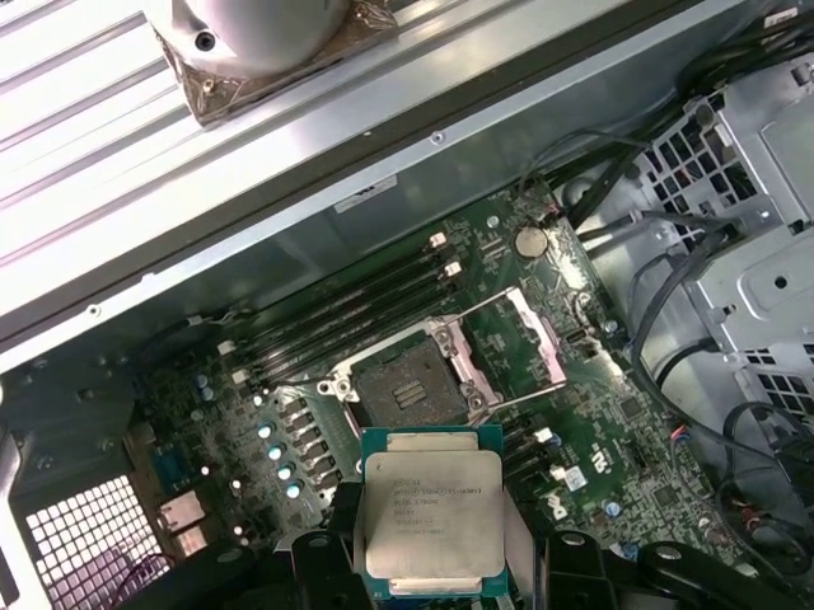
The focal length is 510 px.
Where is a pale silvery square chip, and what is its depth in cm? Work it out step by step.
Position in the image: (434, 502)
Opposite edges: (433, 451), (434, 577)
Span in pixels = √((434 − 433)² + (577 − 451)²) = 126 px
Actual span ≈ 3.7 cm
Distance = focal length × actual span ÷ span in pixels = 510 × 3.7 ÷ 126 = 15.0 cm
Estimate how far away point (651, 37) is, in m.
0.18
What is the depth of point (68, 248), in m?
0.35
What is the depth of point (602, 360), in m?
0.32
